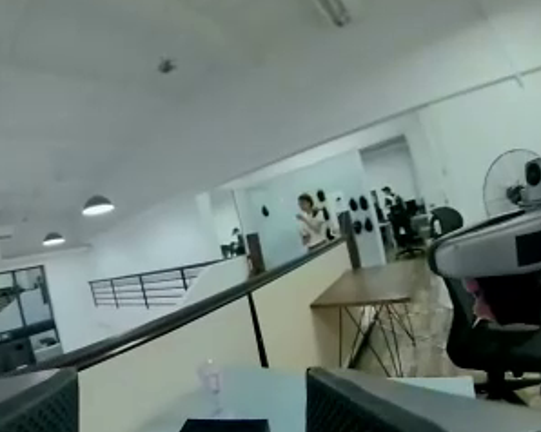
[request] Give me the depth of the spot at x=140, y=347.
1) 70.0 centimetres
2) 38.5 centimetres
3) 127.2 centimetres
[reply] 1
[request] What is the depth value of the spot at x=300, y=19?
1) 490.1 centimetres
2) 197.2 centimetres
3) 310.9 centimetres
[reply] 3
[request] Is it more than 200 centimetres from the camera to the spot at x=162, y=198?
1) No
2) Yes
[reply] 2
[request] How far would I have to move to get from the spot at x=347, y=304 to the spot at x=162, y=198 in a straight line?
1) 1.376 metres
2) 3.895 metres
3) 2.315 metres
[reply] 2
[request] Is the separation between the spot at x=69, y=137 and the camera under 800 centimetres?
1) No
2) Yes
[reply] 2
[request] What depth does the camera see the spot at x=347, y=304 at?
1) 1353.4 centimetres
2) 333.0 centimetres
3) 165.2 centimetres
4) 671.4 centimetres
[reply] 3
